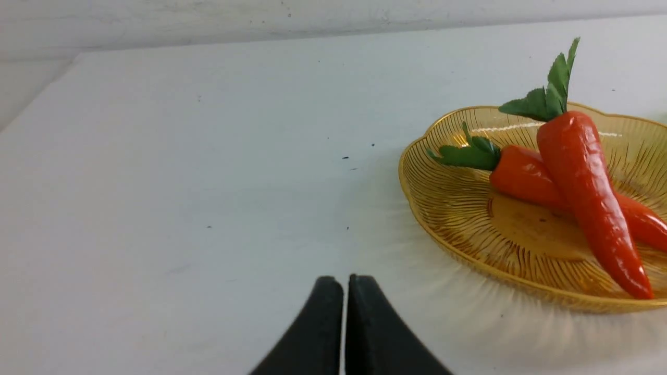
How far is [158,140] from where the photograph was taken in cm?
47.7

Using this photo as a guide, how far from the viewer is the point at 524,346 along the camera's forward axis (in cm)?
28.4

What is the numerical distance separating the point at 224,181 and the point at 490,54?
41.6 centimetres

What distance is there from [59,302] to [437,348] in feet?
0.820

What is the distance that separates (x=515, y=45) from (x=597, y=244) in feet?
1.463

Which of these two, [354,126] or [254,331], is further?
[354,126]

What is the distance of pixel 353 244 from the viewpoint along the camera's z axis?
0.356m

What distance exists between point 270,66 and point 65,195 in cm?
30.6

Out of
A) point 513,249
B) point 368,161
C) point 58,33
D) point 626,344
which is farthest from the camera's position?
point 58,33

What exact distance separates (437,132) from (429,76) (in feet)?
0.675

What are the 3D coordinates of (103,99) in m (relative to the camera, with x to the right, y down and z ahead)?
(-0.268, -0.109, 0.547)

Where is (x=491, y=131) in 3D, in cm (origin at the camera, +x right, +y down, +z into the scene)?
(14.1, -5.6, 42.5)

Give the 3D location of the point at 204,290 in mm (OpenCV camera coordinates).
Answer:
(-90, 67, 323)

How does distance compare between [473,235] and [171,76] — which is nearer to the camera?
[473,235]

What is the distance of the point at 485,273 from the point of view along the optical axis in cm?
30.3

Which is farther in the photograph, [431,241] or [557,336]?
[431,241]

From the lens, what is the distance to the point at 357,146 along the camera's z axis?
18.24 inches

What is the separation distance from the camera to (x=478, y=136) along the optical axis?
38.8 centimetres

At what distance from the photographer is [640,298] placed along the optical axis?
280mm

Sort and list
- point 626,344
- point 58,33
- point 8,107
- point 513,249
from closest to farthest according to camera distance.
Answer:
point 626,344 → point 513,249 → point 8,107 → point 58,33

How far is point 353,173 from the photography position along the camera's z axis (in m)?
0.427

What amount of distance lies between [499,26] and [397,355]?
75.2 cm

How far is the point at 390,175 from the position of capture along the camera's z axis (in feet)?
1.389
